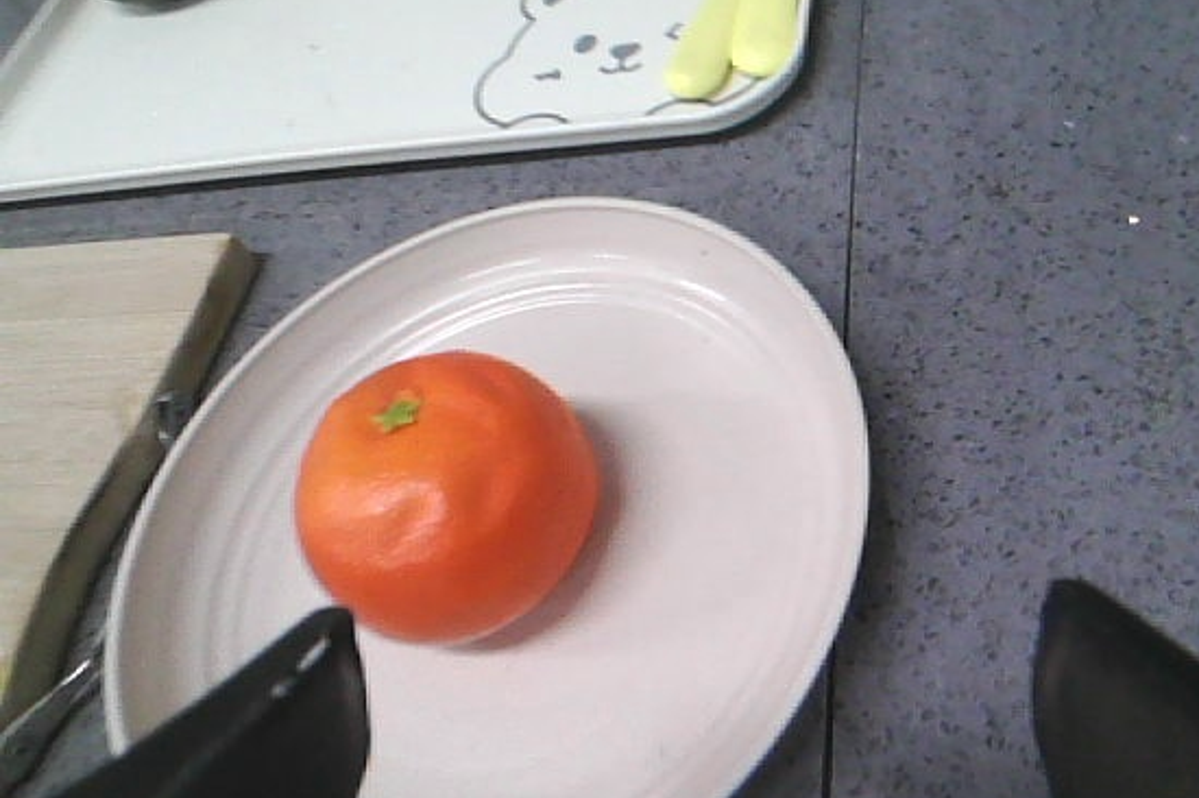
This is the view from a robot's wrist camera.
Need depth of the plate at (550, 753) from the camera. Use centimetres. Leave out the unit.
24.9
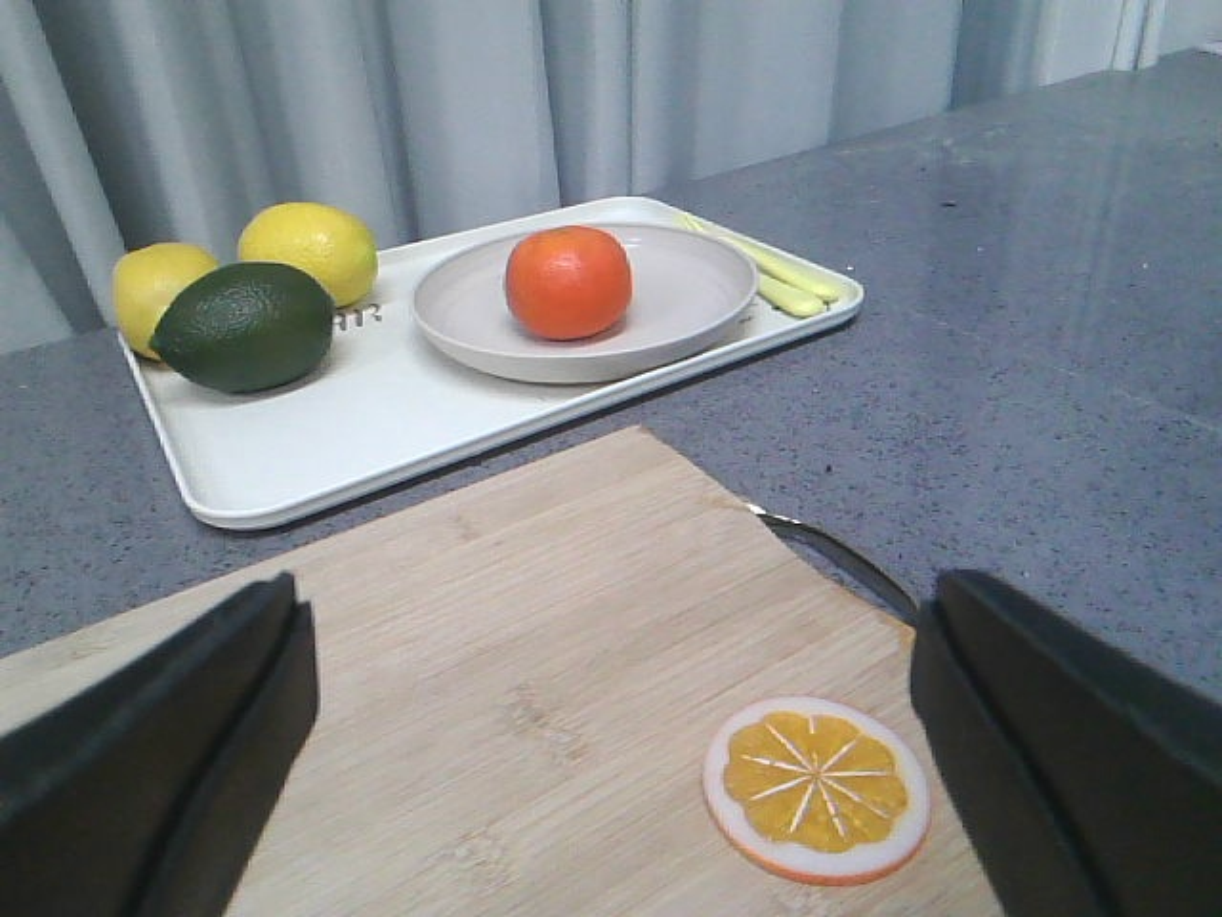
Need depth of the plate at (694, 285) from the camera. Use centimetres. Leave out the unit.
59.3
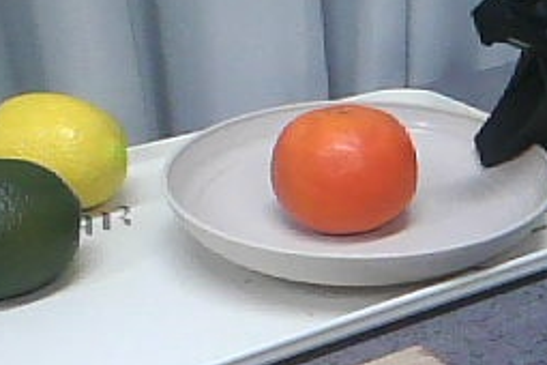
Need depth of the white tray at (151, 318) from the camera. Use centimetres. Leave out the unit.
47.4
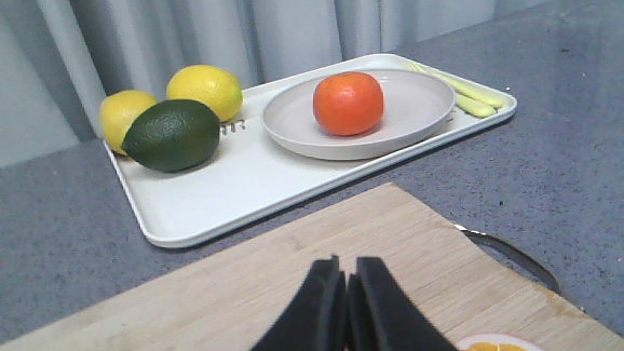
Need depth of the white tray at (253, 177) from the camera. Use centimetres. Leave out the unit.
47.8
